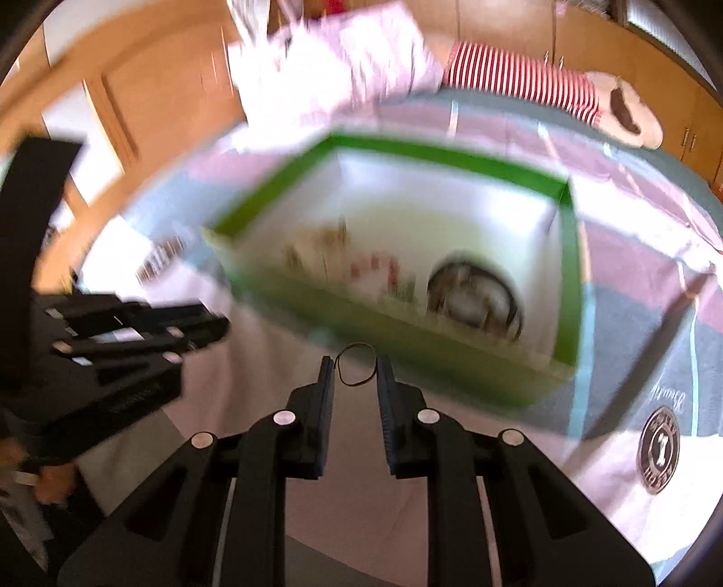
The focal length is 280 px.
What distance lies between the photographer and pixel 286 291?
194mm

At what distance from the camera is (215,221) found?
0.691 ft

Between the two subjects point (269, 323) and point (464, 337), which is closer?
point (464, 337)

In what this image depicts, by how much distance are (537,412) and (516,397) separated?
0.114 ft

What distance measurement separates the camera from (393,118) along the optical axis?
48.3 cm

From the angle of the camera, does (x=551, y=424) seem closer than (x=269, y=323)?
Yes

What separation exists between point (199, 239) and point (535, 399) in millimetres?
388

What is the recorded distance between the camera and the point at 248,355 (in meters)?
0.211

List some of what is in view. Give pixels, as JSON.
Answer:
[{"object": "slim band", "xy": [357, 365]}]

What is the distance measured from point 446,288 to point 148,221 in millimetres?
488

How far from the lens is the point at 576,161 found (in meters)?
0.343

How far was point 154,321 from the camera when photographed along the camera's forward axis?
0.448 feet

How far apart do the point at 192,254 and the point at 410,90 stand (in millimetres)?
642

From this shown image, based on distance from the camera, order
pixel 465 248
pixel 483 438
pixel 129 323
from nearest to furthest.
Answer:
pixel 483 438 < pixel 129 323 < pixel 465 248

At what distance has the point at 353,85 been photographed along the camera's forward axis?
496 millimetres

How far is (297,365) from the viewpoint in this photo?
0.201 metres

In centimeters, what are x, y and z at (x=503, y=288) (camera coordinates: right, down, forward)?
(10.9, -0.4, 18.6)

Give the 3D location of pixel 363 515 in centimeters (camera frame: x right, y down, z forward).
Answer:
(0.4, 13.8, 13.2)
